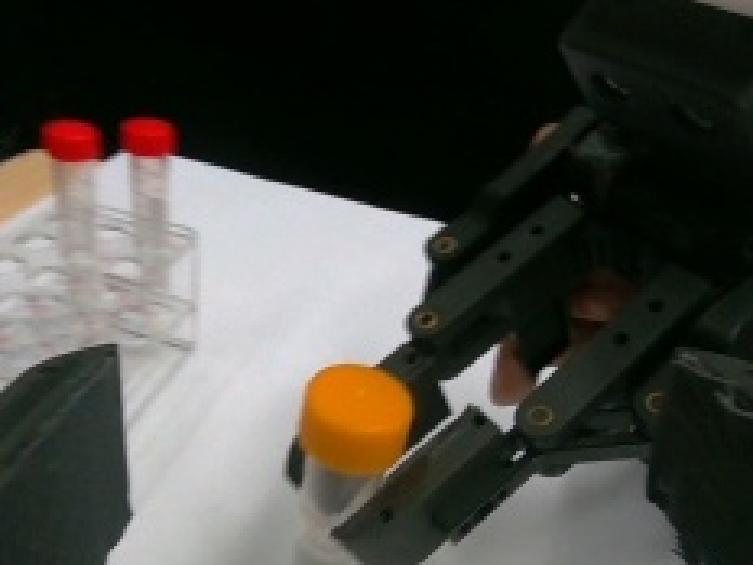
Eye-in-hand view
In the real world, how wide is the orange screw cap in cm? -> 2.0 centimeters
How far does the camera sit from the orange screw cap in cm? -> 13.3 centimeters
